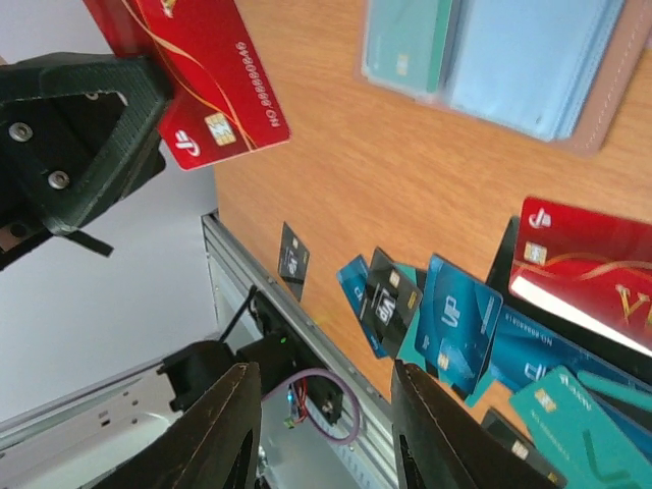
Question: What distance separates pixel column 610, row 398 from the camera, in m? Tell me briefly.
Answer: Pixel column 610, row 398 sits 0.183 meters from the camera.

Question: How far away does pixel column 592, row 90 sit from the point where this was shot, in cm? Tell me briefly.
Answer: Along the camera's viewing axis, pixel column 592, row 90 is 15.3 centimeters out.

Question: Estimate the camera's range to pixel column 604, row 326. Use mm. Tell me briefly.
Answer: The camera sees pixel column 604, row 326 at a depth of 178 millimeters.

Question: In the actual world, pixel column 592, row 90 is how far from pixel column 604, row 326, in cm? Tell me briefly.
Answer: The Euclidean distance from pixel column 592, row 90 to pixel column 604, row 326 measures 10.2 centimeters.

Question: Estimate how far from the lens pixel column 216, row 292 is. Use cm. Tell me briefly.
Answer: Looking through the camera, pixel column 216, row 292 is about 77.0 centimeters away.

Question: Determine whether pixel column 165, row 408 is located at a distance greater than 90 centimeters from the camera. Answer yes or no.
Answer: no

